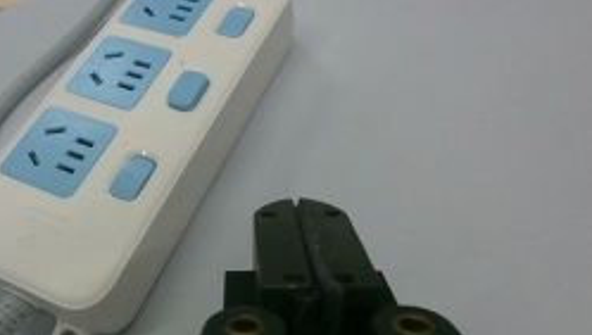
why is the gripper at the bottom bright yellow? it isn't yellow, the gripper is black.
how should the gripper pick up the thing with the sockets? grip it by the sides of its white casing, keeping clear of the socket holes and not pulling on the cord.
how far point (474, 191) from the blue switches at (134, 177)
I need it in centimeters. Tell me briefly. Straight line: 13.0 cm.
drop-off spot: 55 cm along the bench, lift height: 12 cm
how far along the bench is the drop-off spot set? 55 cm
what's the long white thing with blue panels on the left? a power strip
